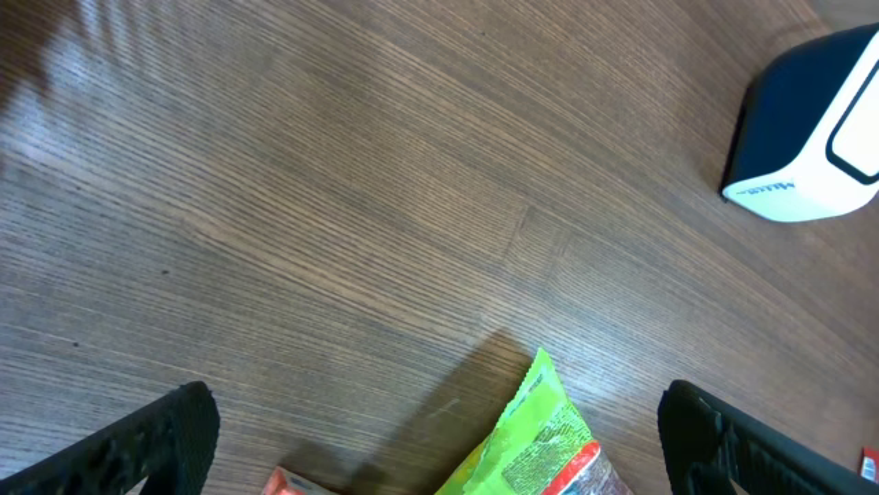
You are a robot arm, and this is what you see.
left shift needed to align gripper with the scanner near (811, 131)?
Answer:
No
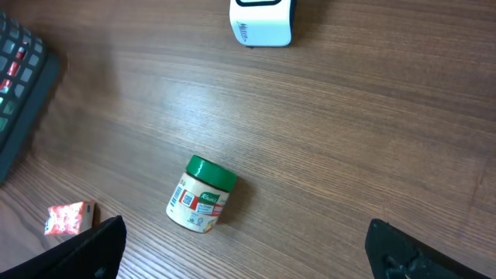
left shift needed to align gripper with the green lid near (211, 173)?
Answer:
Yes
